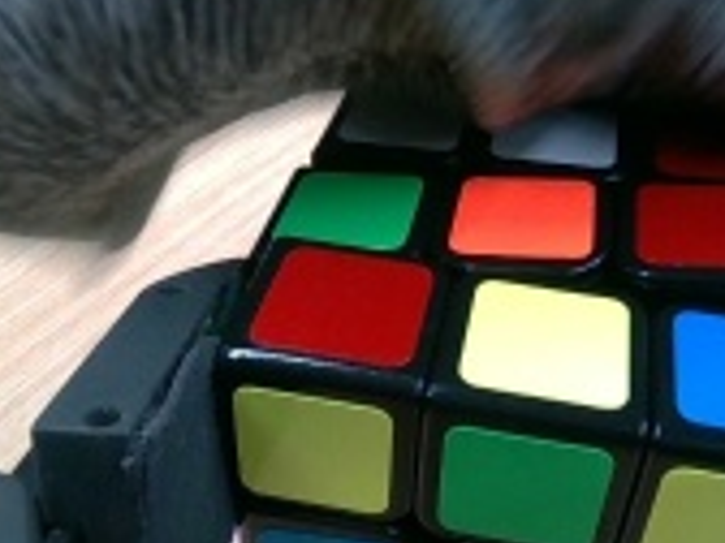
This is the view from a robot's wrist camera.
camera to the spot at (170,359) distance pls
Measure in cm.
8.3 centimetres
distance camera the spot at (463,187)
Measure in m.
0.097 metres
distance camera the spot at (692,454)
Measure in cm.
7.7 centimetres
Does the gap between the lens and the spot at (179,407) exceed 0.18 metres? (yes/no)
no
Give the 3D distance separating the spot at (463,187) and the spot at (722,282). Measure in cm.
2.8 centimetres
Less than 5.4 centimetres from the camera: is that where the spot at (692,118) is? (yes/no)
no
